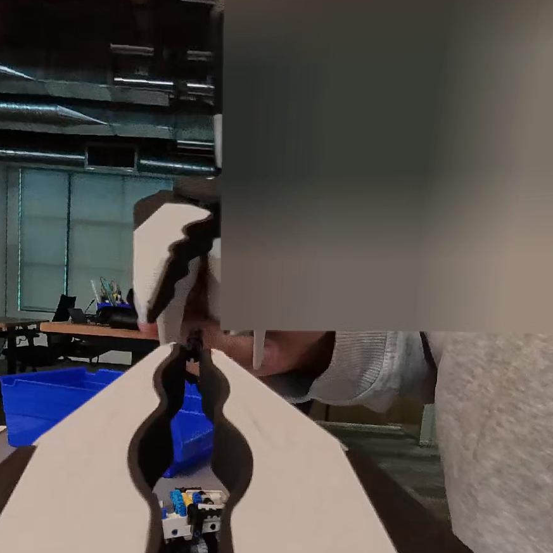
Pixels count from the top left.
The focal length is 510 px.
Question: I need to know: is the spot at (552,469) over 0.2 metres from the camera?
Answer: Yes.

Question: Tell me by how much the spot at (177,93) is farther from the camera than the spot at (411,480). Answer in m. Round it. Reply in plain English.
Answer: The spot at (177,93) is more remote from the camera than the spot at (411,480) by 1.8 metres.

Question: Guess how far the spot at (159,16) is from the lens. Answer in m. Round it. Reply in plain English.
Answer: From where the picture was taken, the spot at (159,16) is about 4.4 metres away.

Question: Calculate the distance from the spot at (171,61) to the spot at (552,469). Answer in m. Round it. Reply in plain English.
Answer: The distance of the spot at (171,61) from the spot at (552,469) is about 5.1 metres.

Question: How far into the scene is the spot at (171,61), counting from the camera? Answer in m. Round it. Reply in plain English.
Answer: The photo places the spot at (171,61) at a depth of 4.8 metres.

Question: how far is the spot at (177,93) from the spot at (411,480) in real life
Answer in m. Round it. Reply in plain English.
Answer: Measured in 3D, the distance from the spot at (411,480) to the spot at (177,93) is 3.7 metres.

